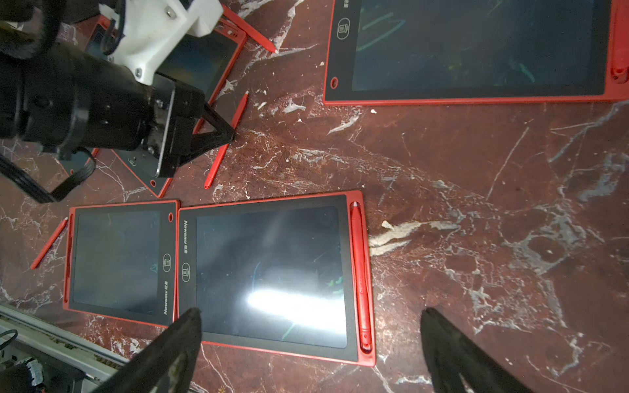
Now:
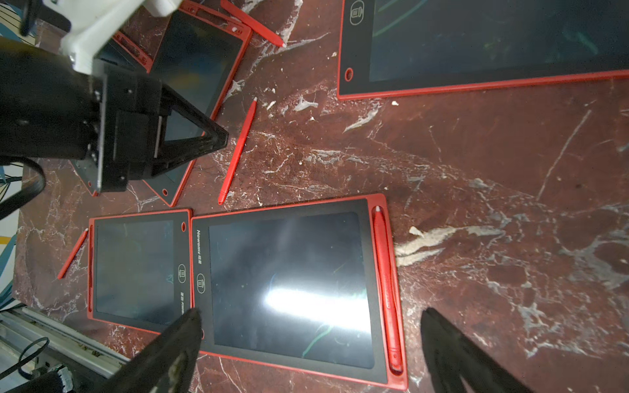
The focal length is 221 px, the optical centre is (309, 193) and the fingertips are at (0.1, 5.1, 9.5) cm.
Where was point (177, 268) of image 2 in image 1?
[162, 257]
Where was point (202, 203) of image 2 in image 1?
[191, 195]
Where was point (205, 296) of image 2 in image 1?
[190, 284]
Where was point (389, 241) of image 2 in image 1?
[364, 233]
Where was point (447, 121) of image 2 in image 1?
[417, 129]
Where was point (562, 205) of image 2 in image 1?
[505, 205]
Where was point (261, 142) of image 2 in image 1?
[251, 139]
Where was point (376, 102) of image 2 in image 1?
[357, 109]
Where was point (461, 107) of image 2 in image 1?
[428, 118]
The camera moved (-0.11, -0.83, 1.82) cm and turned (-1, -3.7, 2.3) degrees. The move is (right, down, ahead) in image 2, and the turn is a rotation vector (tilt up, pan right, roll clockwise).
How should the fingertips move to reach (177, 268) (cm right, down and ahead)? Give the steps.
In image 1: (162, 257)
Lens distortion: small, but non-square pixels can throw off triangulation
Depth by eye ≈ 27.1 cm
Right of the camera ≈ -16.2 cm
Down from the camera ≈ 8.5 cm
Offset = (right, down, depth) - fingertips = (-16.2, 8.5, 27.1) - (0.1, 5.1, 9.5) = (-16.3, 3.4, 17.6) cm
Would the fingertips close on that exact spot? no
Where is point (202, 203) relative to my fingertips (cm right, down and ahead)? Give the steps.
In image 1: (191, 195)
Lens distortion: small
With the camera's turn undone = (191, 195) rotated by (1, 3.7, -2.3) degrees = (209, 195)
Disparity in y = 195 - 203 = -8 px, too small to triangulate
Depth by eye ≈ 26.5 cm
Right of the camera ≈ -12.7 cm
Down from the camera ≈ 1.1 cm
Offset = (right, down, depth) - fingertips = (-12.7, 1.1, 26.5) - (0.1, 5.1, 9.5) = (-12.8, -4.0, 17.0) cm
Would the fingertips close on that exact spot? no
